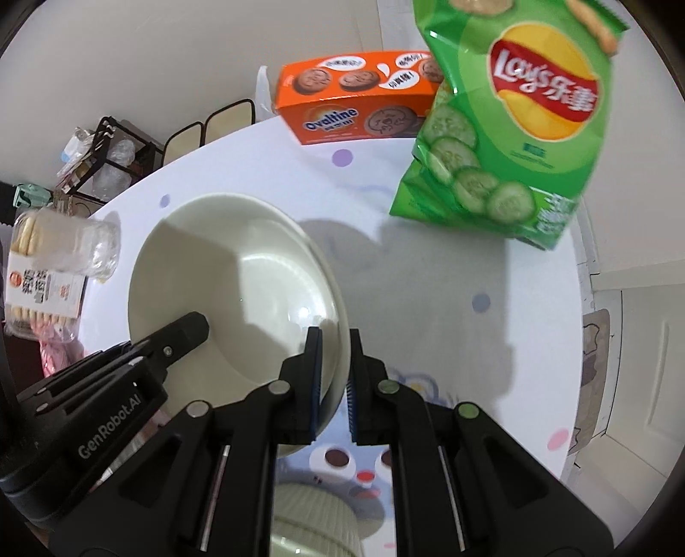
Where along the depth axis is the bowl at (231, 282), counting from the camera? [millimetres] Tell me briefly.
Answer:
The bowl at (231, 282) sits 147 mm from the camera.
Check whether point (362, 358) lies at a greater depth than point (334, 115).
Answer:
No.
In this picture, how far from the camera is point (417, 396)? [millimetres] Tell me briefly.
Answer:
Measured from the camera, point (417, 396) is 69 mm away.
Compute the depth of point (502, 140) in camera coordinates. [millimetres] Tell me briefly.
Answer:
The estimated depth of point (502, 140) from the camera is 90 mm.
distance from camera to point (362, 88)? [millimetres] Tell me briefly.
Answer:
The distance between the lens and point (362, 88) is 134 mm.
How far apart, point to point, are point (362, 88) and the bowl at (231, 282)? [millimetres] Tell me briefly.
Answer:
A string stretched from point (362, 88) to the bowl at (231, 282) would measure 143 mm.
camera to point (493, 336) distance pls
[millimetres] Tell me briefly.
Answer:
Point (493, 336) has a depth from the camera of 156 mm.
